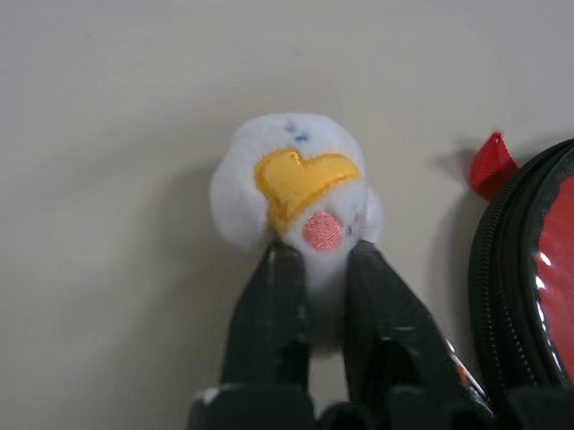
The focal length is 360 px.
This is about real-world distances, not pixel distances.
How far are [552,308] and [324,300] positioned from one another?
8.6 cm

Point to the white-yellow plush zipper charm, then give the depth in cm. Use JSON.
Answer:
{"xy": [292, 184], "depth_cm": 8.7}

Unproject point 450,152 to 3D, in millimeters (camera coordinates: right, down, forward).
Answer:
(72, -28, 155)

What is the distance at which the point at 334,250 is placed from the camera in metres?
0.081

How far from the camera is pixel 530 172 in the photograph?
0.449 feet

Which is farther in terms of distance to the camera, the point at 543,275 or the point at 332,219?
the point at 543,275

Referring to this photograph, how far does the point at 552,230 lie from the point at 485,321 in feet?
0.146

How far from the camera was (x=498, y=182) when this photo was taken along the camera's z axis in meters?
0.142

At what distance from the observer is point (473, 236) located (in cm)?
13.6

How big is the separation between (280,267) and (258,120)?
0.045 meters

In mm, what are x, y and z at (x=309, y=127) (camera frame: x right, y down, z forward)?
(6, -24, 97)

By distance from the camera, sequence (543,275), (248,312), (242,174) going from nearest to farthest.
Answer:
(248,312), (242,174), (543,275)

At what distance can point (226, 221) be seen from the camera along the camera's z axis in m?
0.095

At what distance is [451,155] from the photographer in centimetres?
15.4

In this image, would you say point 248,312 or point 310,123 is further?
point 310,123

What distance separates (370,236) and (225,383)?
54 mm

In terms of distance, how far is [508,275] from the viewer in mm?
114

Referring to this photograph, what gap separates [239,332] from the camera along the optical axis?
0.065 m
